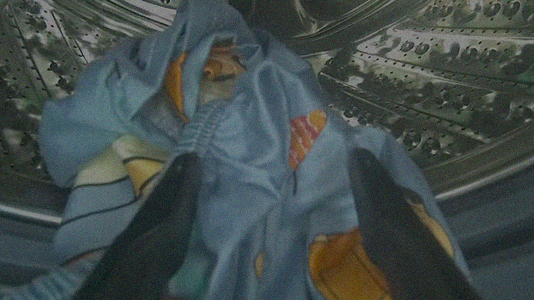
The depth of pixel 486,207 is 14.5 cm.
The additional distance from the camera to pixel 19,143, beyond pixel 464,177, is 10.6 cm.
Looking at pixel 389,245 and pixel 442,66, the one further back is pixel 442,66.
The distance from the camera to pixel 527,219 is 13.3 cm.
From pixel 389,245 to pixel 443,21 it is 31.8 cm.
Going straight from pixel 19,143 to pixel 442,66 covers 32.9 cm.
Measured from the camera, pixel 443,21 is 32.9 cm away.
